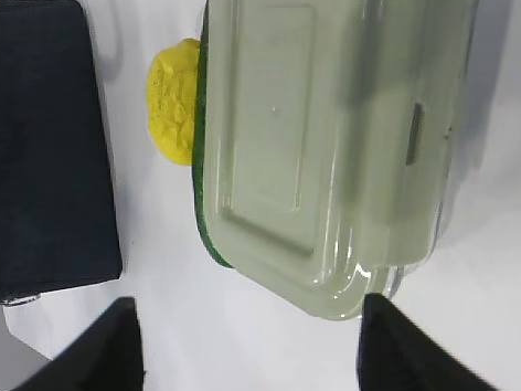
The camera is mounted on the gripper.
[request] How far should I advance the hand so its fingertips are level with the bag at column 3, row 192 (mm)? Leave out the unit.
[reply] 273
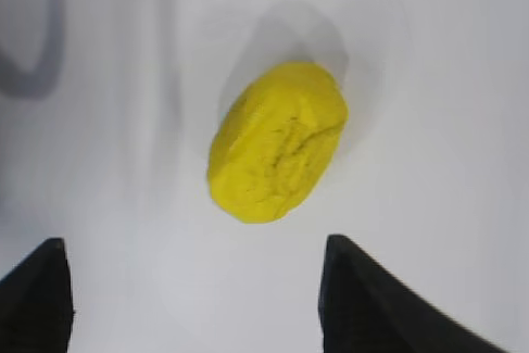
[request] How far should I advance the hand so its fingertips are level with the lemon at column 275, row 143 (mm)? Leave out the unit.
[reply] 100
